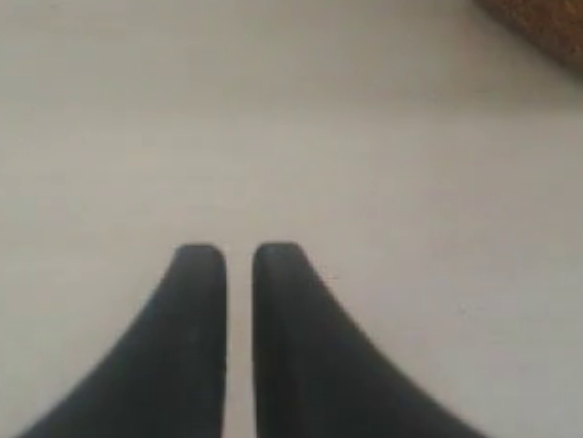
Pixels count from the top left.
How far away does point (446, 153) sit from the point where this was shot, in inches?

That's 19.2 in.

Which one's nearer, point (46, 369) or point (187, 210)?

Going with point (46, 369).

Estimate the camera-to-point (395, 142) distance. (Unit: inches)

That's 19.5 in.

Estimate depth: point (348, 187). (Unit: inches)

18.3 in.

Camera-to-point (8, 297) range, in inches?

About 15.7 in.

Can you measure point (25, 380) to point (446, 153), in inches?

Roughly 9.4 in in a straight line.

